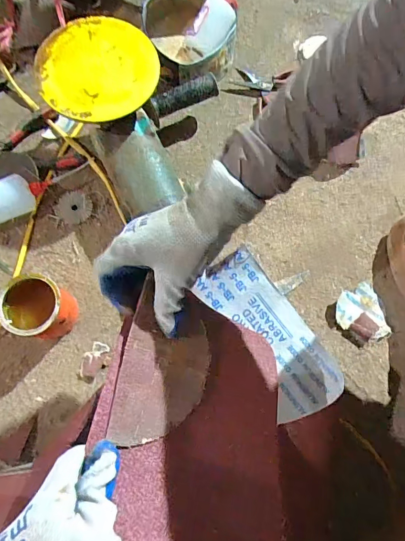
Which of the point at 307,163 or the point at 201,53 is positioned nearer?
the point at 307,163

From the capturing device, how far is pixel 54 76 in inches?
18.44

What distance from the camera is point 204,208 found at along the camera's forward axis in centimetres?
29.5

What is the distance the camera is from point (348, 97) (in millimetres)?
255

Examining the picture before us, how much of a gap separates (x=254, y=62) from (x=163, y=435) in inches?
23.34

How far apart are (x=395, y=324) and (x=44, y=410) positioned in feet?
1.58

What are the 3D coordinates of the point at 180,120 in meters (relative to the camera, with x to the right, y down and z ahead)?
(-0.035, -0.240, 0.609)

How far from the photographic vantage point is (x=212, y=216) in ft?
0.97

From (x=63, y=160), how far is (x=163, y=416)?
1.361 feet

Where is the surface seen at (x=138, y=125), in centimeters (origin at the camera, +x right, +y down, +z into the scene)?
(-8.4, -19.2, 50.6)

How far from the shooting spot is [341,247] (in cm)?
56.0

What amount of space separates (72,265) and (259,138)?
0.36 meters

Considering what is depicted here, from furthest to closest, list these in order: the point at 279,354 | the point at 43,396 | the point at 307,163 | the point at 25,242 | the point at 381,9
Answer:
1. the point at 25,242
2. the point at 43,396
3. the point at 279,354
4. the point at 307,163
5. the point at 381,9

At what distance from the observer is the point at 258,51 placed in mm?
636

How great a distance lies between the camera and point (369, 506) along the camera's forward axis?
45.7 centimetres

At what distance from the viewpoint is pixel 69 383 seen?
19.76 inches

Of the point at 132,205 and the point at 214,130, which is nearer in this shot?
the point at 132,205

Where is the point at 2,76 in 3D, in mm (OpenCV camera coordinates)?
(-317, -306, 607)

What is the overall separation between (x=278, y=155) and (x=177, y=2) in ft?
1.60

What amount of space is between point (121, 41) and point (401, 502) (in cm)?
66.5

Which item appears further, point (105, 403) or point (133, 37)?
point (133, 37)

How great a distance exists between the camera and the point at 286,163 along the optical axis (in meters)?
0.28

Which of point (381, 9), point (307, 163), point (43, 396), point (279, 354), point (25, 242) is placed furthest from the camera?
point (25, 242)
